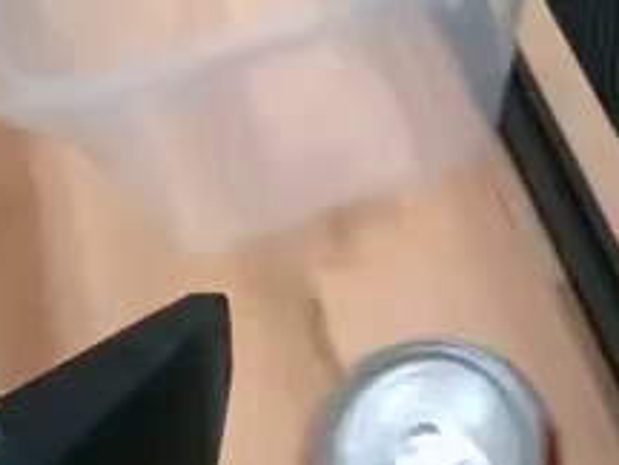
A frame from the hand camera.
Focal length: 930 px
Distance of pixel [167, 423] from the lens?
8.8 centimetres
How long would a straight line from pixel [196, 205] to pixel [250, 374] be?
7.1 centimetres
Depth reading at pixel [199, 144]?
29.8 centimetres
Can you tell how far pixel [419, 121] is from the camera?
33.8 centimetres
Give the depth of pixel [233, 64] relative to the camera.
25.5 centimetres
